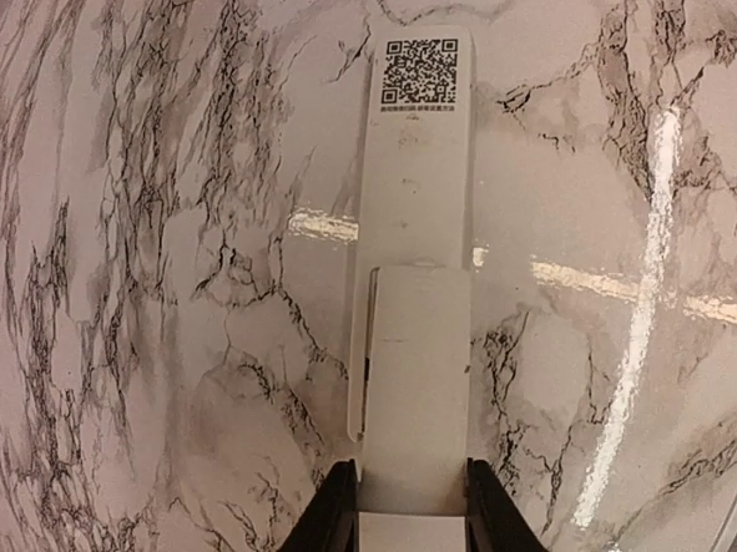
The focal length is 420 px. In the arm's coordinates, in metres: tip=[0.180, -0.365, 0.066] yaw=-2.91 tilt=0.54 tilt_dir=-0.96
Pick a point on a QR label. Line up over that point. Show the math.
QR label: pixel (419, 77)
Where the gripper would land: (411, 480)
Gap right in the image ≈ -0.002 m
Gap up in the image ≈ 0.118 m
Image right, in the arm's axes = (cos(yaw), sin(yaw)) = (cos(-2.91), sin(-2.91)) = (-0.973, -0.230)
Image up, in the arm's axes = (-sin(yaw), cos(yaw)) = (0.230, -0.973)
Move = gap right · image right + gap up · image up = -0.002 · (-0.973, -0.230) + 0.118 · (0.230, -0.973) = (0.029, -0.114) m
New position = tip + move = (0.180, -0.365) + (0.029, -0.114) = (0.209, -0.479) m
Length of the move = √(0.029² + (-0.114)²) = 0.118 m
Lined up before moving (within 0.02 m)? 0.118 ≥ 0.02, so no
